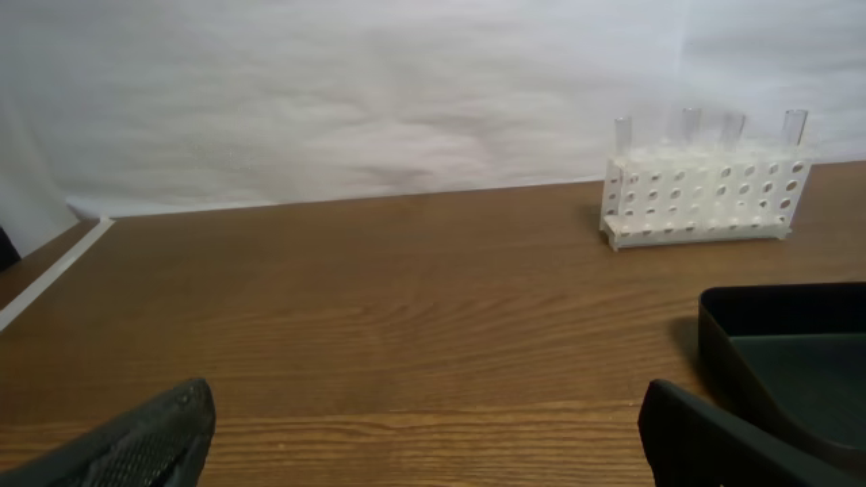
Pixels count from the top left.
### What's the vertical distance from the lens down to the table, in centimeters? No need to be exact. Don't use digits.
twenty-five centimetres

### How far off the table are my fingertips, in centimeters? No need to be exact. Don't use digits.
seventeen centimetres

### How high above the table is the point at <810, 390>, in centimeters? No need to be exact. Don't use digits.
zero centimetres

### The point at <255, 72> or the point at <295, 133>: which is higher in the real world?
the point at <255, 72>

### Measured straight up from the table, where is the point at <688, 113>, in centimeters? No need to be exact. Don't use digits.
nine centimetres

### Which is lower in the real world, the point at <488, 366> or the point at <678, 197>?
the point at <488, 366>

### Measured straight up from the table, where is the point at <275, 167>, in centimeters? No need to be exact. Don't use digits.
six centimetres

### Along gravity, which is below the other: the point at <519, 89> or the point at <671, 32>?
the point at <519, 89>

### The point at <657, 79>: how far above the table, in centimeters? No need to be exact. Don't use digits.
thirteen centimetres

